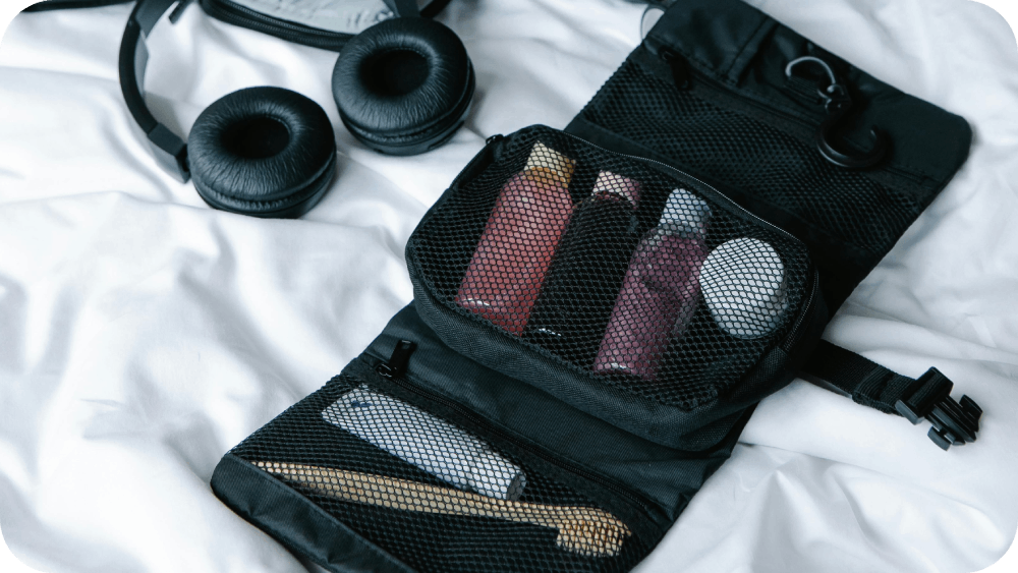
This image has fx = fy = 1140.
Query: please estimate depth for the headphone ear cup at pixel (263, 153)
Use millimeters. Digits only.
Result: 639
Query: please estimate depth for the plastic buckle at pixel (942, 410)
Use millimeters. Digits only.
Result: 524
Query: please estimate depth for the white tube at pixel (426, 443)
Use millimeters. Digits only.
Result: 533
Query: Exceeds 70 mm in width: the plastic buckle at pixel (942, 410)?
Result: No.
